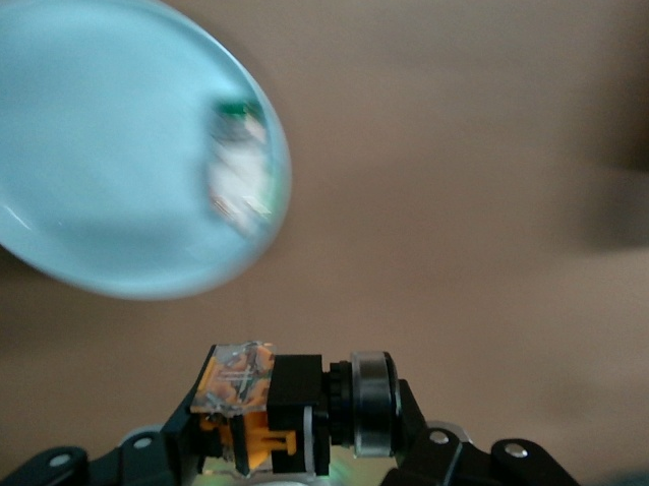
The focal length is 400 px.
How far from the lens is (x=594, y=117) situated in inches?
11.46

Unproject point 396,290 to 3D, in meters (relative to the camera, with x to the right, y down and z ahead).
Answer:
(0.064, 0.042, 0.352)

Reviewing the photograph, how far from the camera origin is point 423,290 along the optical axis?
35.9 centimetres

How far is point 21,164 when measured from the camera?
22.9cm

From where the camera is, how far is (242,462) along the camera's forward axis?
0.12 meters

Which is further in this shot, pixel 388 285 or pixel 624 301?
pixel 624 301

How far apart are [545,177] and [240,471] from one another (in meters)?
0.31

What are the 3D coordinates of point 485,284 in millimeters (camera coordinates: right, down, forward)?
(152, 39, 370)

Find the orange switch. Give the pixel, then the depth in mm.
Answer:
[289, 407], 115 mm

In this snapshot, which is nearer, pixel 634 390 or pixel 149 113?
pixel 149 113

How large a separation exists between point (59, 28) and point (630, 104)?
1.220 ft

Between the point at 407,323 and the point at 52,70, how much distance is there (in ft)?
1.08

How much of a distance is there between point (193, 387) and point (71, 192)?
0.589ft

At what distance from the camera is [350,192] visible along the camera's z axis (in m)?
0.29

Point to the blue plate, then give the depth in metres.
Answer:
(92, 172), 0.241 metres

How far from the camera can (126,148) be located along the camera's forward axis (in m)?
0.24

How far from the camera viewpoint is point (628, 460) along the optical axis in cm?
69.3

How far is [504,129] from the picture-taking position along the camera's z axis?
28.2 cm

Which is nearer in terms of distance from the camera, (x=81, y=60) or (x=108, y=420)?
(x=81, y=60)
